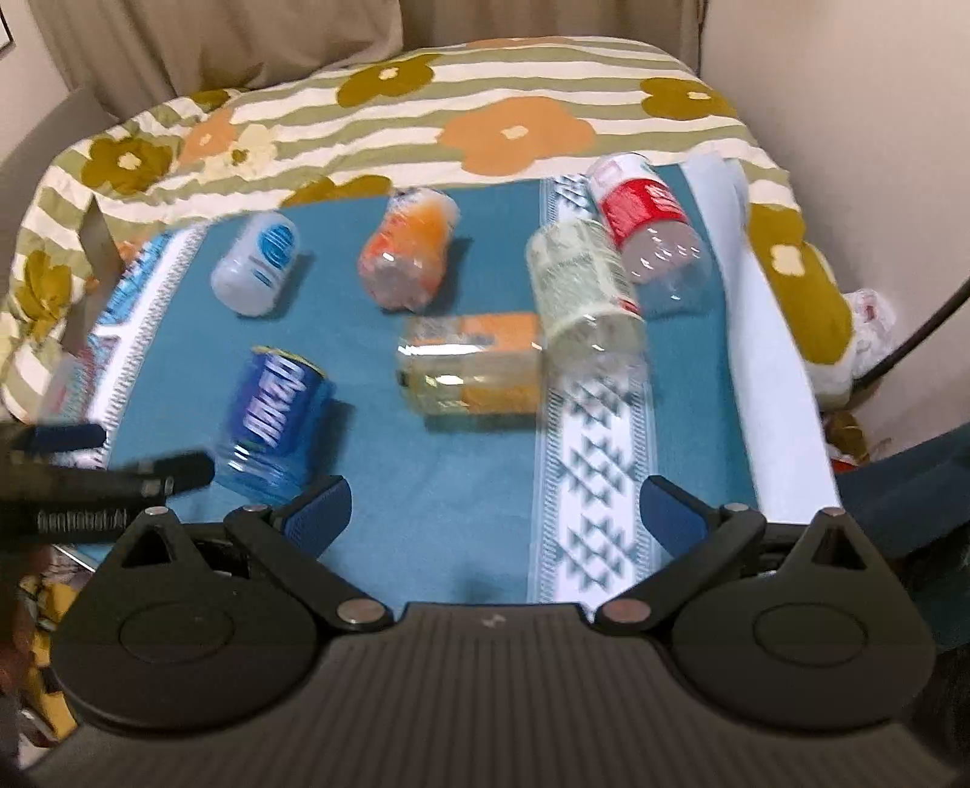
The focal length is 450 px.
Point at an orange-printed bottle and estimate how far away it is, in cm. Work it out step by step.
Pixel: (476, 365)
Edge pixels: (398, 364), (541, 363)
Size in pixels = sqrt((541 - 398)^2 + (364 - 363)^2) = 143 px
Real size ≈ 7.7 cm
Distance = focal length * real size / size in pixels = 450 * 7.7 / 143 = 24.2 cm
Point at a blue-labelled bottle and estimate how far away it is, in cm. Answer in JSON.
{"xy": [267, 453], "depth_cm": 22.5}
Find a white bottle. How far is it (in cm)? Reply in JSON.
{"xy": [247, 280], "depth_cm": 30.9}
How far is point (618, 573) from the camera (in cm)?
22.3
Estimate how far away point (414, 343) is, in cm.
24.4
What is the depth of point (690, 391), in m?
0.269
